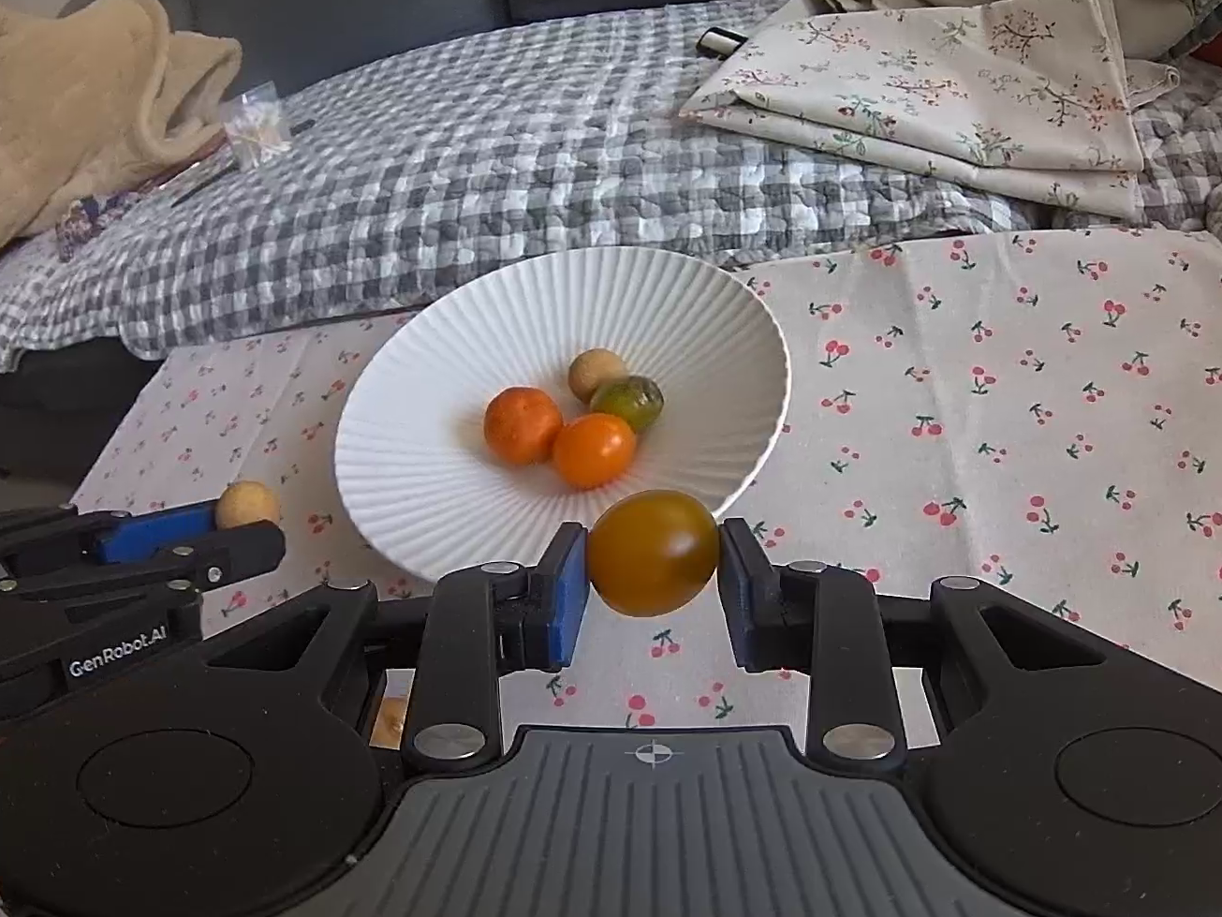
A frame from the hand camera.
gripper aperture needed for the yellow-orange tomato @ column 595, row 447? Tell me briefly. The yellow-orange tomato @ column 595, row 447: about 1.5 inches.
what depth is the yellow-orange tomato @ column 595, row 447 at
Tell me briefly. I'd estimate 11.9 inches.
How far away from the viewer does the grey checked quilt @ column 444, row 163 sit? Tell me briefly. Roughly 19.3 inches.
Estimate the distance that separates the dark amber-green tomato @ column 652, row 552 and the yellow-orange tomato @ column 595, row 447. Tell me briefly. Somewhere around 6.9 inches.
